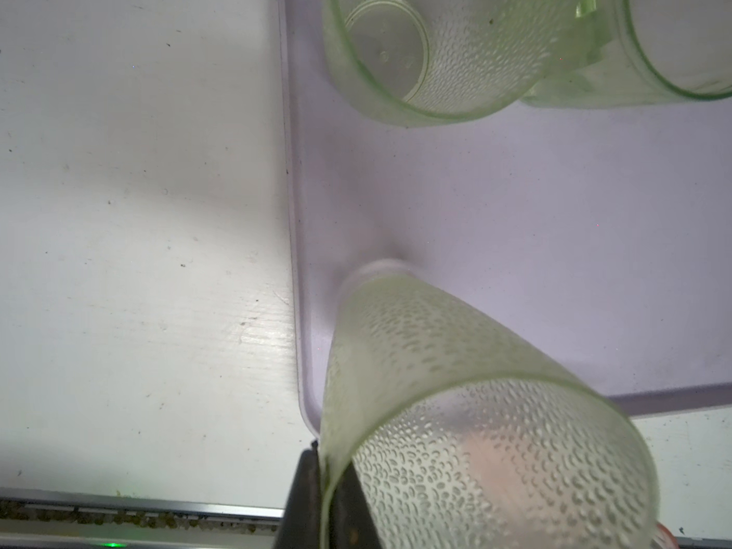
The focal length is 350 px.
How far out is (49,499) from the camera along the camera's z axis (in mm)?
198

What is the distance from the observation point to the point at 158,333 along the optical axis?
180 millimetres

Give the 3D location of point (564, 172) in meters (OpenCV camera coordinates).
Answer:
(0.106, -0.052, 0.206)

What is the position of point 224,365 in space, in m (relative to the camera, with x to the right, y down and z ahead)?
(-0.081, 0.048, 0.193)

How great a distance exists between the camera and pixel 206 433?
202mm

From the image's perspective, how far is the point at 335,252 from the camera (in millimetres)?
187

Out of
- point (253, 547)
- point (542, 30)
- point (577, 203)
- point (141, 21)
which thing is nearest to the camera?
point (542, 30)

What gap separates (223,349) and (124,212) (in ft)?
0.278

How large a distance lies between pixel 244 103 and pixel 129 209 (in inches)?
2.97

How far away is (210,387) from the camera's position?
0.638 ft

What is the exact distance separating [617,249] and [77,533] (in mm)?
368

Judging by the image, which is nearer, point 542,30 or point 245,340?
point 542,30

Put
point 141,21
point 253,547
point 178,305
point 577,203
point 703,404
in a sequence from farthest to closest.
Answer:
point 703,404, point 253,547, point 577,203, point 178,305, point 141,21

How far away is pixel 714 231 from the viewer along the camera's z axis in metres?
0.238

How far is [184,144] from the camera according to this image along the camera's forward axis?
160 mm

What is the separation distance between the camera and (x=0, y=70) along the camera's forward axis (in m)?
0.135

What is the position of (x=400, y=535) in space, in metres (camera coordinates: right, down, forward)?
(0.010, 0.076, 0.114)

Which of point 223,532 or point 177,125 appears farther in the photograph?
point 223,532

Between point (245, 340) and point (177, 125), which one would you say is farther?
point (245, 340)

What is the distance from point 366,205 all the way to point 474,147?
63 mm

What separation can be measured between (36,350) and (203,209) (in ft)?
0.379

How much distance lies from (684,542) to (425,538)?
1.128 feet

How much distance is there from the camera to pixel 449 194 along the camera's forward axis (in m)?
0.194
